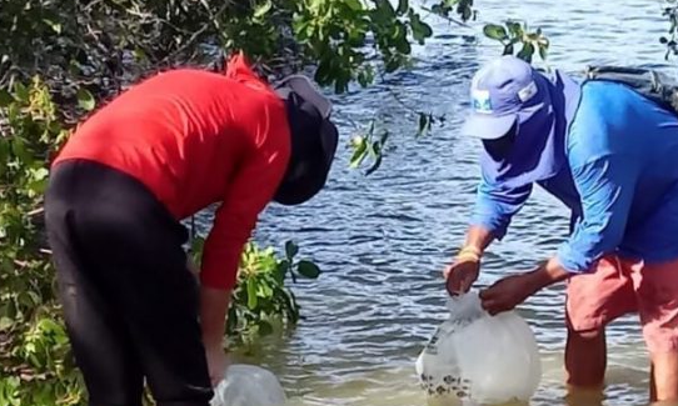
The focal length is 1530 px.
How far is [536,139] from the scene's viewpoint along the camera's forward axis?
175 inches

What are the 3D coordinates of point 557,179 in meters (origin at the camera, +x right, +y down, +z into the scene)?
(0.66, -0.07, 4.59)

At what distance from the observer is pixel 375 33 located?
182 inches

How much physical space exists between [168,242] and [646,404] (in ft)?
7.37

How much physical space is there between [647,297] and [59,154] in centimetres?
200

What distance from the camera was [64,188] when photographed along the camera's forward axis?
3.52 m

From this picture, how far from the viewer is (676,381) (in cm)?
498

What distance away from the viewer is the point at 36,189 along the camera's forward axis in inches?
162

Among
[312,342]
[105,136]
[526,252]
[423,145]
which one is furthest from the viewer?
[423,145]

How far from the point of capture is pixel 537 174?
4.49 metres

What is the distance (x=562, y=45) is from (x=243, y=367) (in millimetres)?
8312

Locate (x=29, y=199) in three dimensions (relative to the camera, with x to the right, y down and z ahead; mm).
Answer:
(-879, -11, 4362)

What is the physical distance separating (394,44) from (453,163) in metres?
4.21

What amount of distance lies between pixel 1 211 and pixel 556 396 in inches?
82.1

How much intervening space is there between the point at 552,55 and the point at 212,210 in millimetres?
4821

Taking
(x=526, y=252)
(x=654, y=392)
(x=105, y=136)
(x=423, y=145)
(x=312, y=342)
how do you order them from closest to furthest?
1. (x=105, y=136)
2. (x=654, y=392)
3. (x=312, y=342)
4. (x=526, y=252)
5. (x=423, y=145)

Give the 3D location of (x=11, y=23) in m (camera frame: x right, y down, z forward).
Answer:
(-1.05, -0.58, 4.94)

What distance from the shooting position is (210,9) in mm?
5296

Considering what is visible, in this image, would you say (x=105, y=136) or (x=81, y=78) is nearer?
(x=105, y=136)

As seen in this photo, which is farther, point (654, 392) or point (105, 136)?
point (654, 392)

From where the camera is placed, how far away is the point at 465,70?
456 inches

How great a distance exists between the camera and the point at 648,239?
476 cm

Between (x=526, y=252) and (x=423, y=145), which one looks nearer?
(x=526, y=252)
